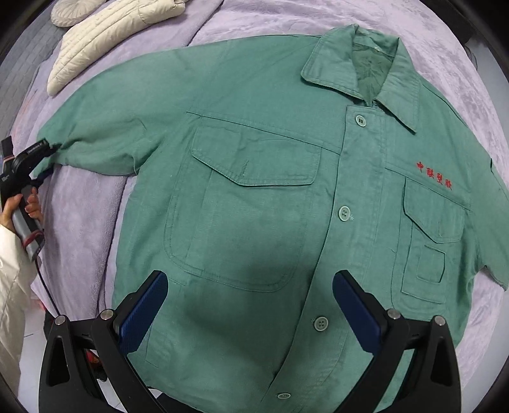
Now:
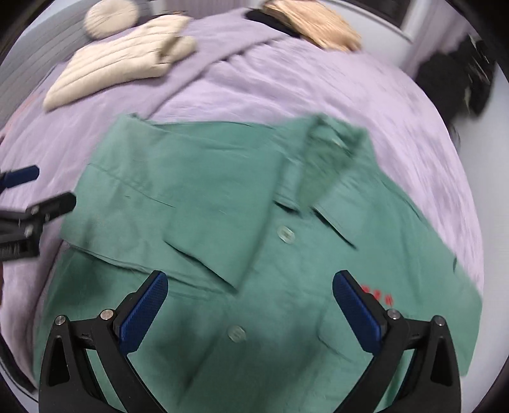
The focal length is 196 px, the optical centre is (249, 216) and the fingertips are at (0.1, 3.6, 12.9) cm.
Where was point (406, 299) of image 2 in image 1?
[459, 185]
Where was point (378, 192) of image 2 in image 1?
[420, 91]
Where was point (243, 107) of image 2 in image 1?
[280, 23]
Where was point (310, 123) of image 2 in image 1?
[351, 30]
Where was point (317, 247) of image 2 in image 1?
[386, 132]
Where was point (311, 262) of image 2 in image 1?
[385, 144]
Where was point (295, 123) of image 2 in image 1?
[337, 31]
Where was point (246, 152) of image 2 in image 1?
[302, 56]
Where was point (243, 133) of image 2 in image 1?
[293, 42]
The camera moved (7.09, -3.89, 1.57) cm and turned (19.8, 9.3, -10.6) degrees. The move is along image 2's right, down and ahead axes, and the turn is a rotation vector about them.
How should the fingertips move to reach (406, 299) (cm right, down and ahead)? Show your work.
Match in image 1: (459, 185)
Lens distortion: too large to triangulate
Estimated depth ≈ 18.5 cm
Right of the camera ≈ 21.6 cm
Down from the camera ≈ 11.3 cm
From the fingertips = (right, down, depth) − fingertips = (21.6, 11.3, 18.5) − (0.1, 3.6, 12.9) = (21.5, 7.7, 5.6) cm
Between the fingers? no
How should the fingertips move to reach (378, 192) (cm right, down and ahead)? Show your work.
Match in image 1: (420, 91)
Lens distortion: too large to triangulate
Estimated depth ≈ 23.6 cm
Right of the camera ≈ 18.5 cm
Down from the camera ≈ -3.4 cm
From the fingertips = (right, down, depth) − fingertips = (18.5, -3.4, 23.6) − (0.1, 3.6, 12.9) = (18.4, -7.0, 10.7) cm
Between the fingers? no
